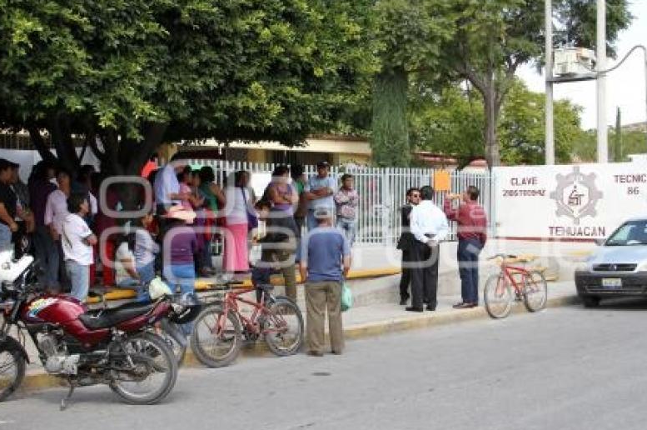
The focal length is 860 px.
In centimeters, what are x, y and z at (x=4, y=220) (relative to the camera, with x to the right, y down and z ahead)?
(-379, 6, 1030)

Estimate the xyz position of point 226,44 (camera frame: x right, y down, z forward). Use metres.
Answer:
(-1.19, -2.11, 10.70)

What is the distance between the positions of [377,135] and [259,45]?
20.5 metres

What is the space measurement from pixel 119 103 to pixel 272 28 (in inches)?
93.5

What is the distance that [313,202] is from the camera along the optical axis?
1410 centimetres

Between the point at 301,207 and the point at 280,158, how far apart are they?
19922 mm

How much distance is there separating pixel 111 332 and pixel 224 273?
4.85 metres

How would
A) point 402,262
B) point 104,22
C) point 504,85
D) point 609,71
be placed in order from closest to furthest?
point 104,22
point 402,262
point 609,71
point 504,85

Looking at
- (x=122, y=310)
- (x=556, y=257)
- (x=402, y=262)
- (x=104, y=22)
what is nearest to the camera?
(x=122, y=310)

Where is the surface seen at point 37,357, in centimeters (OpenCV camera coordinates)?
(-300, 149, 906)

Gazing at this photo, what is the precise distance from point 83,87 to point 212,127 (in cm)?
258

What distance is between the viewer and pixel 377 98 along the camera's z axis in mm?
31167

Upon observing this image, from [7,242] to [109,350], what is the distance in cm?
357

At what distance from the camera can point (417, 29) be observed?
27.7m

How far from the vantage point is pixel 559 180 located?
22.7 meters

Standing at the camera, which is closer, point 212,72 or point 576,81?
point 212,72

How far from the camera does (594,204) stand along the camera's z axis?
2215 cm

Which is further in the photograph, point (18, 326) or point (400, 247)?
point (400, 247)

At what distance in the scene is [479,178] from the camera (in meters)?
23.8

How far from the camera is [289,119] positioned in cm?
1157

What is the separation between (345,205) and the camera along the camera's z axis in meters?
15.1

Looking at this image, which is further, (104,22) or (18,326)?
(104,22)

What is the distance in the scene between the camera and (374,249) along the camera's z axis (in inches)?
772
